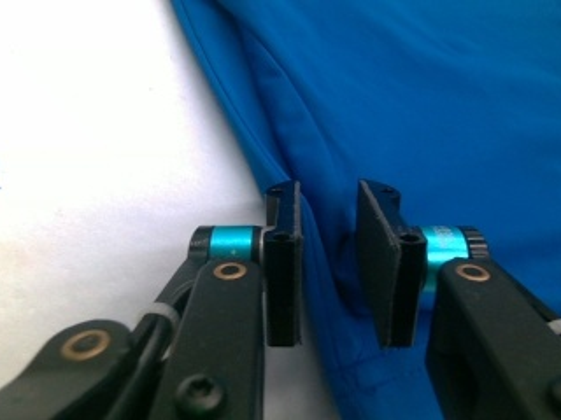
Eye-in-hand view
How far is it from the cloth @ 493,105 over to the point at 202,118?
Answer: 0.133m
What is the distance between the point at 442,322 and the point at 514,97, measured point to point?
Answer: 0.157m
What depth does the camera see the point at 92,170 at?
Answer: 0.109m
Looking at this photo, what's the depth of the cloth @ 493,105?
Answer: 0.171m
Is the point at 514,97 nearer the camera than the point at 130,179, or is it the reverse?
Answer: The point at 130,179
